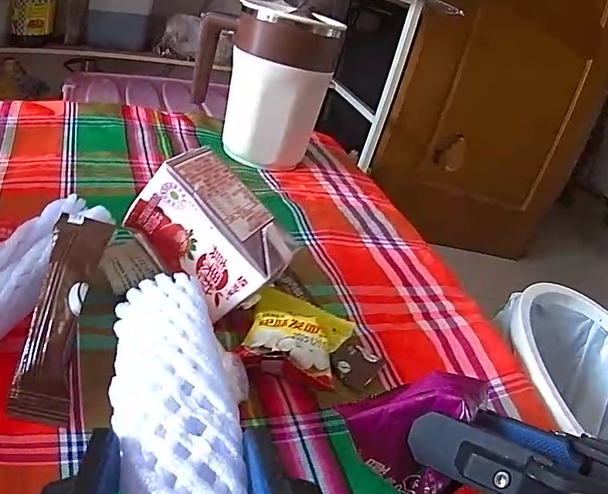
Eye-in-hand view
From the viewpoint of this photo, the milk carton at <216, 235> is 210 millimetres away.
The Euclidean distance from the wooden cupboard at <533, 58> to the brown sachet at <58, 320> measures 1480 millimetres.
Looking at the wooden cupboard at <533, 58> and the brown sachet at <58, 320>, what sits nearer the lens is the brown sachet.
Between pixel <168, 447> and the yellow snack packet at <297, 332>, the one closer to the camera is pixel <168, 447>.
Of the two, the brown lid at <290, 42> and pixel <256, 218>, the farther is the brown lid at <290, 42>.
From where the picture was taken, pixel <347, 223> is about 367 millimetres away.
